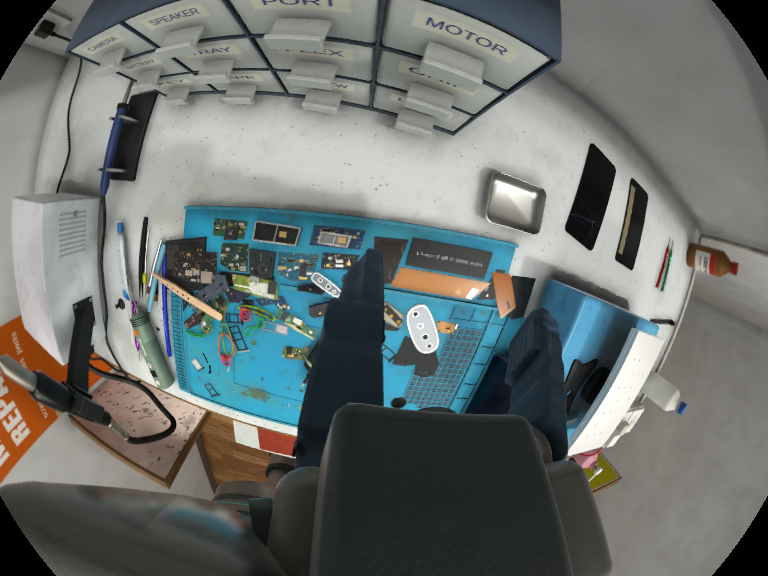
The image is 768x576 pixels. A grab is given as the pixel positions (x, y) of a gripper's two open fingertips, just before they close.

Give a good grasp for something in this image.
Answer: [[507, 237], [518, 172]]

